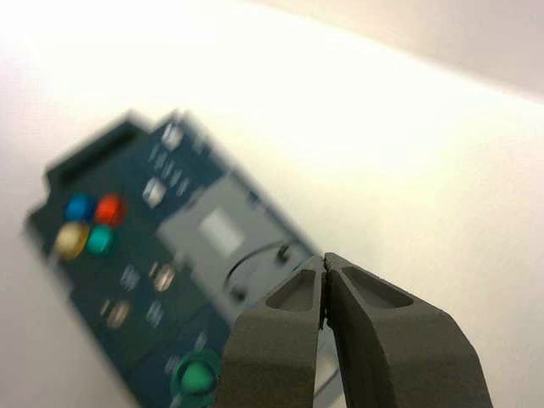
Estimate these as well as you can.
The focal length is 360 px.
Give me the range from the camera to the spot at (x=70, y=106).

The estimated depth of the spot at (x=70, y=106) from the camera is 577 millimeters.

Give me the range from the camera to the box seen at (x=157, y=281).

The estimated depth of the box seen at (x=157, y=281) from the camera is 370 millimeters.

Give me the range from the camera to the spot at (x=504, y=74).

The estimated depth of the spot at (x=504, y=74) from the camera is 517 millimeters.

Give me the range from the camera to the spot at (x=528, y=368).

The estimated depth of the spot at (x=528, y=368) from the camera is 386 millimeters.

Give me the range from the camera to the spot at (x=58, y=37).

The estimated depth of the spot at (x=58, y=37) from the camera is 634 millimeters.

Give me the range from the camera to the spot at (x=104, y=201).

The estimated depth of the spot at (x=104, y=201) from the camera is 401 millimeters.

